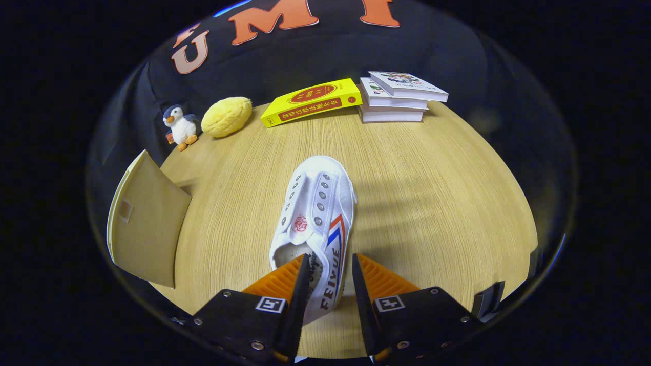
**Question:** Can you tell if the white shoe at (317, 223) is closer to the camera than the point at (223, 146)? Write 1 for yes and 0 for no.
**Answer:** 1

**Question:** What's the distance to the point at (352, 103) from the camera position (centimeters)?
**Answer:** It's 37.6 centimeters away.

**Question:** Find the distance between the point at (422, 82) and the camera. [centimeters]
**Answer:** Roughly 35.3 centimeters.

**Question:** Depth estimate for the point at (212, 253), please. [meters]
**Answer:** Estimated at 0.213 meters.

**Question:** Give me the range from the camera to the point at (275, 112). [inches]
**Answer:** About 15.6 inches.

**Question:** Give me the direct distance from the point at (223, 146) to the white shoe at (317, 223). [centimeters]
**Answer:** Roughly 44.1 centimeters.

